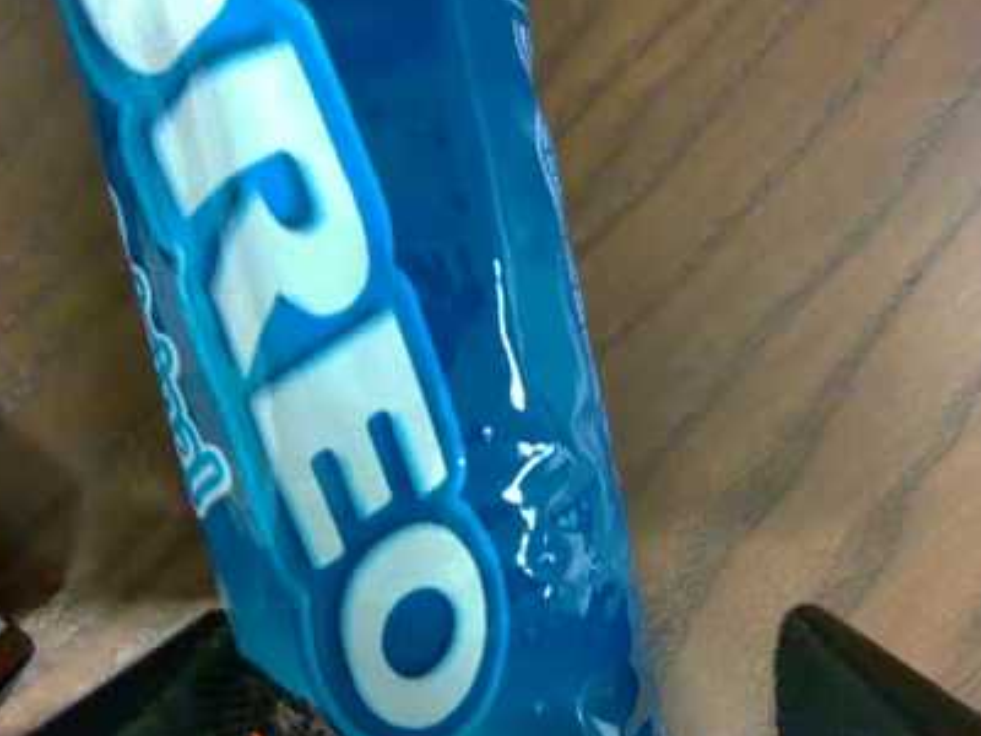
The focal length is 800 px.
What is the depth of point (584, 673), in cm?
7.2
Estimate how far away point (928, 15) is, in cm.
10.8
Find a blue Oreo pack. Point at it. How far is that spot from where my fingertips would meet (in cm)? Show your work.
Where the fingertips would meet: pixel (501, 671), depth ≈ 9.5 cm
Blue Oreo pack: pixel (327, 148), depth ≈ 6.4 cm
Forward = object depth − fingertip depth = 6.4 − 9.5 = -3.1 cm
Right of the fingertips ≈ -1.4 cm
Down from the fingertips ≈ -5.3 cm
Straight-line distance = √(forward² + right² + down²) = √((-3.1)² + (-1.4)² + (-5.3)²) = 6.3 cm
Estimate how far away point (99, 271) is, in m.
0.098
